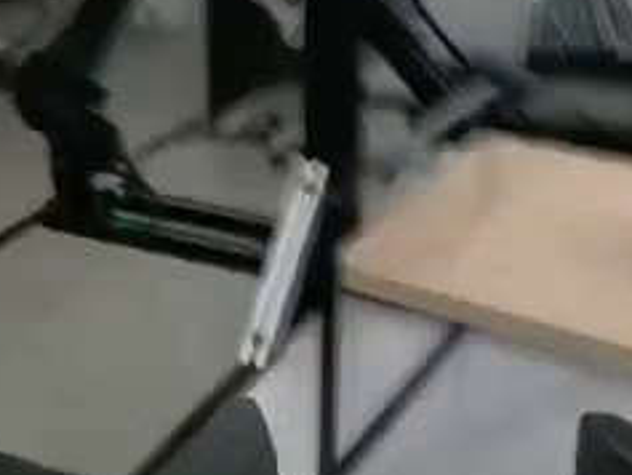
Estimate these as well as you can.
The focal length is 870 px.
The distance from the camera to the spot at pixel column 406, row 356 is 599 mm.
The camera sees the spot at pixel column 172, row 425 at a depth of 561 mm.
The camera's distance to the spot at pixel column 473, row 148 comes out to 542 mm.
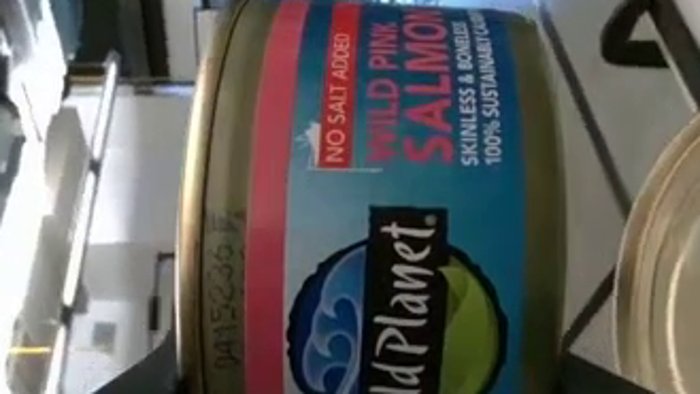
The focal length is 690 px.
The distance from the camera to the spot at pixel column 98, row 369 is 3929 mm.
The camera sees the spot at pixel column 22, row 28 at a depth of 3978 mm.
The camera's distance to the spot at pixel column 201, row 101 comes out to 85 mm.
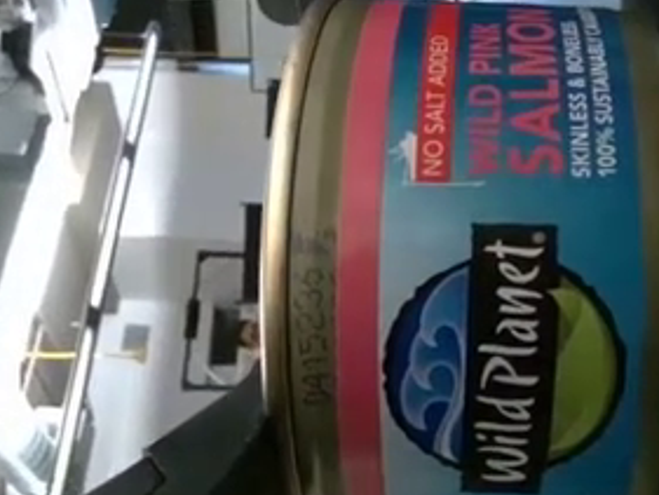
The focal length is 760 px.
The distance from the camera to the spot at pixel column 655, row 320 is 77 mm.
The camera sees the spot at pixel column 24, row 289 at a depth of 3603 mm.
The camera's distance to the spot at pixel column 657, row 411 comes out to 78 mm.
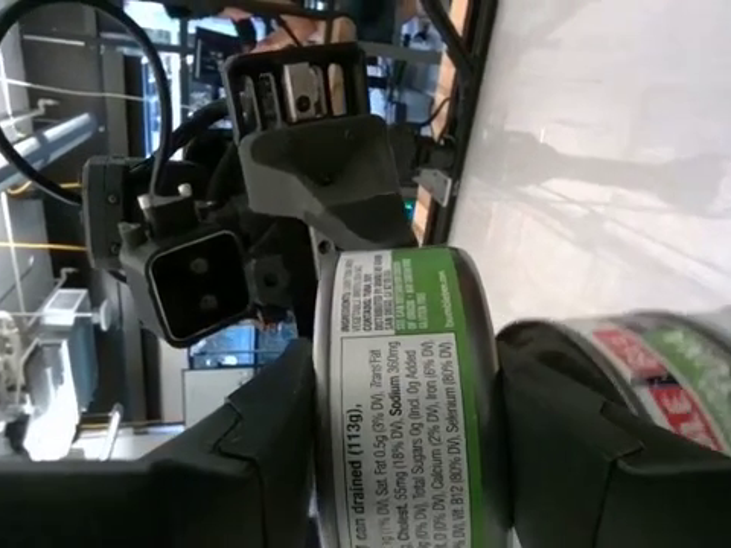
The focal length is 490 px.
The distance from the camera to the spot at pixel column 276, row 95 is 196 mm.
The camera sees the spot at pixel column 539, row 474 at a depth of 76 mm.
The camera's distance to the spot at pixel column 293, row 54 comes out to 192 mm.
